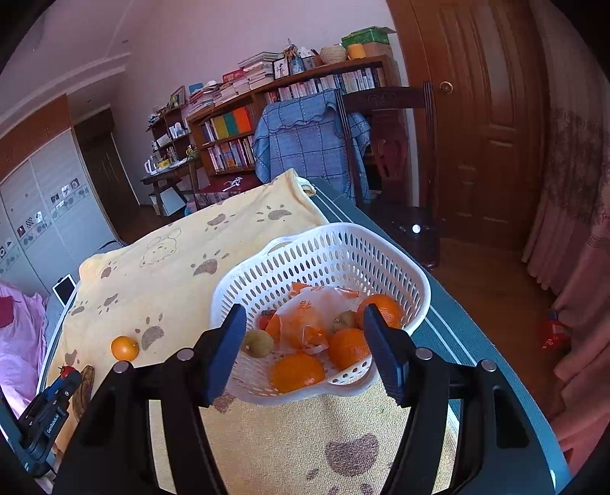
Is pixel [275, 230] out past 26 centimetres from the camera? Yes
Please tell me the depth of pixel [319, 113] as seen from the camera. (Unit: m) 0.913 metres
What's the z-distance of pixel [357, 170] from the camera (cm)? 101.2 centimetres
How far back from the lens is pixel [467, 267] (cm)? 109.5 centimetres
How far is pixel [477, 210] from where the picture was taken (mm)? 1092 millimetres
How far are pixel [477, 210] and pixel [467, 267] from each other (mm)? 344 millimetres
